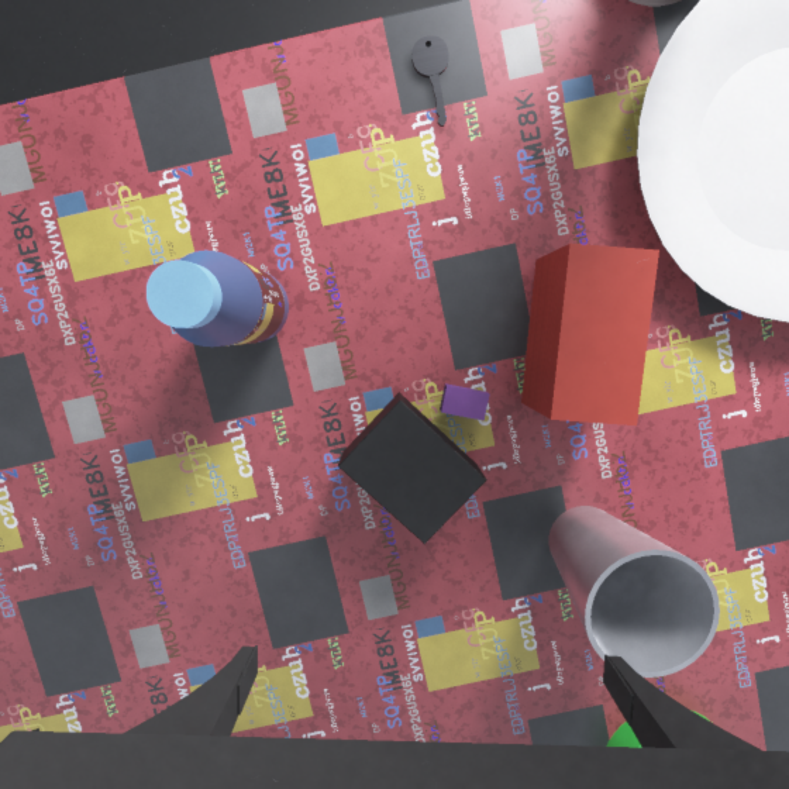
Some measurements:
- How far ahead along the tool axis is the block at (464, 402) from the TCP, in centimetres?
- 25.1cm
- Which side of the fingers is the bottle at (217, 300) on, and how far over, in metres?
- left by 0.090m
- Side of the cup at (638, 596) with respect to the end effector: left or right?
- right
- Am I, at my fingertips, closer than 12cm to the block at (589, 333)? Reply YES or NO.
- NO
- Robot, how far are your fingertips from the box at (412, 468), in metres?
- 0.220m
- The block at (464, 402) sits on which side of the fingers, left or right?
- right
